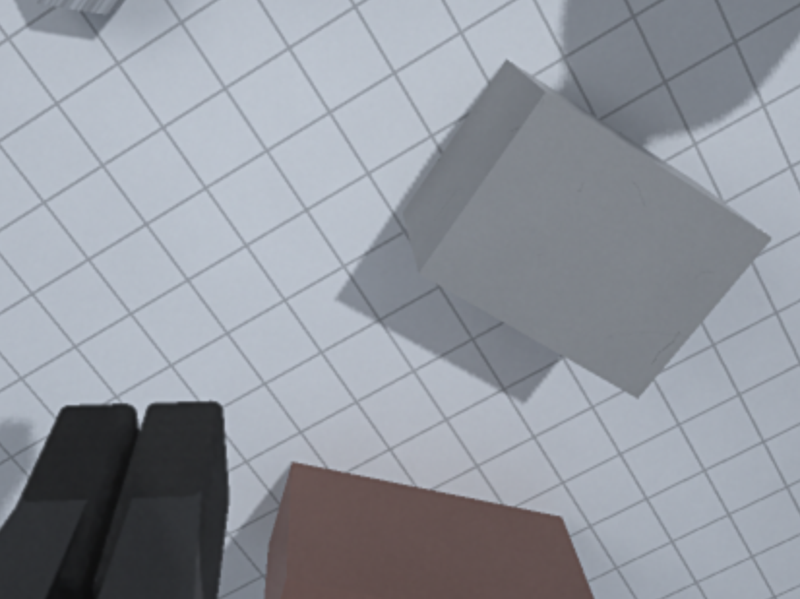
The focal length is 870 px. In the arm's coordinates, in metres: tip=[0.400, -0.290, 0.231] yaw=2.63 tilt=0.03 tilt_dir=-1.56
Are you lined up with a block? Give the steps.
Block: pixel (576, 233)
Going straight down, the gripper lands at: (248, 131)
Offset right in the picture ≈ 0.088 m
Offset up in the picture ≈ -0.017 m
Picture right, in the arm's axes = (cos(yaw), sin(yaw)) = (cos(2.63), sin(2.63)) = (-0.872, 0.490)
Picture up, in the arm's axes = (-sin(yaw), cos(yaw)) = (-0.490, -0.872)
Move = offset right * picture right + offset up * picture up = 0.088 * (-0.872, 0.490) + (-0.017) * (-0.490, -0.872) = (-0.068, 0.058) m
Goal = tip + move = (0.400, -0.290) + (-0.068, 0.058) = (0.332, -0.232) m
Distance to move = sqrt((-0.068)^2 + 0.058^2) = 0.089 m
Lined up (within 0.02 m)? 0.089 >= 0.02, so no
